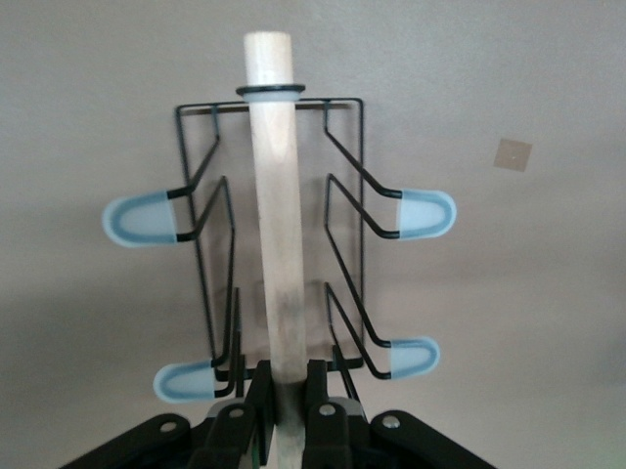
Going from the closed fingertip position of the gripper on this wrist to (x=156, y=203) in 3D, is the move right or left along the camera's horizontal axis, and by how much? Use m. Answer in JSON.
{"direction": "left", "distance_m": 0.046}

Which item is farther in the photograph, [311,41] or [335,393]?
[335,393]

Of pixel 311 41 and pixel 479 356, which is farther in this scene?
pixel 479 356

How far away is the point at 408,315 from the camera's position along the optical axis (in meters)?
0.342

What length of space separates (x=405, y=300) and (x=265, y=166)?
0.254 m

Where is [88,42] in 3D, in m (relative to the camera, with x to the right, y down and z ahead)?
(-0.157, -0.136, 0.259)

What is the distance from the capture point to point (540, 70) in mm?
297

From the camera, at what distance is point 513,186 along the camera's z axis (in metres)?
0.321

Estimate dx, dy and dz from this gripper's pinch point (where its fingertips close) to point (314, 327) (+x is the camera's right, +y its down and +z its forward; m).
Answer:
(0.009, 0.016, 0.168)

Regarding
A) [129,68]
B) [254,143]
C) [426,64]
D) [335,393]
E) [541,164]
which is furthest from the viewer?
[335,393]

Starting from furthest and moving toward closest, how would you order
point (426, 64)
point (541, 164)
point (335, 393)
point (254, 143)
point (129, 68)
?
point (335, 393) > point (541, 164) > point (426, 64) > point (129, 68) > point (254, 143)

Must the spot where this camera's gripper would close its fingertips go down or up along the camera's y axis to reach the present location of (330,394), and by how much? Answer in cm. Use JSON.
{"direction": "down", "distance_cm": 8.3}

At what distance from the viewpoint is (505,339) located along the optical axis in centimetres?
36.1

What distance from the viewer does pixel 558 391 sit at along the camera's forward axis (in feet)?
1.262

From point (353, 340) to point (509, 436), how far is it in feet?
0.719

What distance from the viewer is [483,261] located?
1.103 feet

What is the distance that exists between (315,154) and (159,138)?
4.61 inches

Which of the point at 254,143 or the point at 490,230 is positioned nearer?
the point at 254,143

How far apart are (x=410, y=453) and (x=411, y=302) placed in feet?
0.820

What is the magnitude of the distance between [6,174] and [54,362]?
158mm

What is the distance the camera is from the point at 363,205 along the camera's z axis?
30.8cm

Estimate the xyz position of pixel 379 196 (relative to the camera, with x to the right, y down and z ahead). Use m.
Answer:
(0.051, -0.034, 0.307)

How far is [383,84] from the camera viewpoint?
0.287 meters

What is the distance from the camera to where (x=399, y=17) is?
276mm

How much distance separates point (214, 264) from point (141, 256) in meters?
0.058

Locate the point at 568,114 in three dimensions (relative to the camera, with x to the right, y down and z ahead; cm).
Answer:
(20.8, -10.2, 30.9)

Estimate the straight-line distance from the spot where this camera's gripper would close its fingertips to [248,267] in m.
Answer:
0.162
